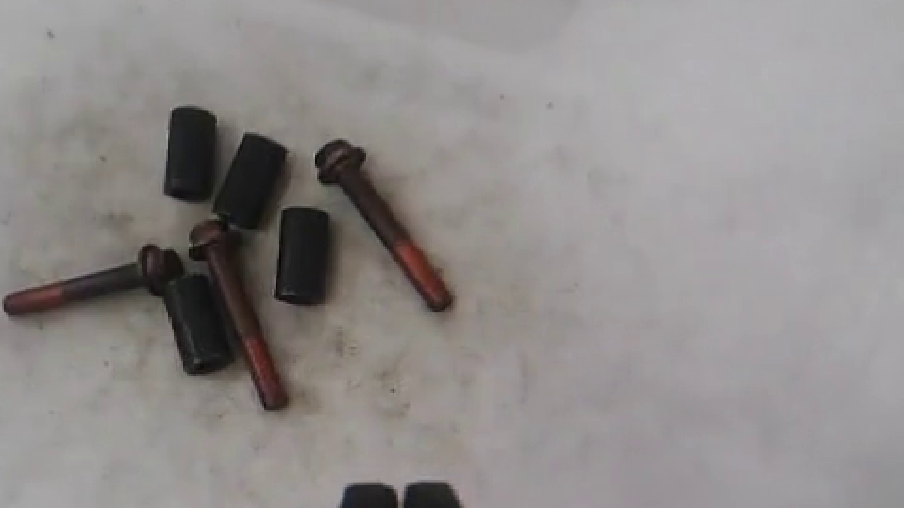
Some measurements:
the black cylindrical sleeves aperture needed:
2.1 cm
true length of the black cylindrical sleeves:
3.5 cm
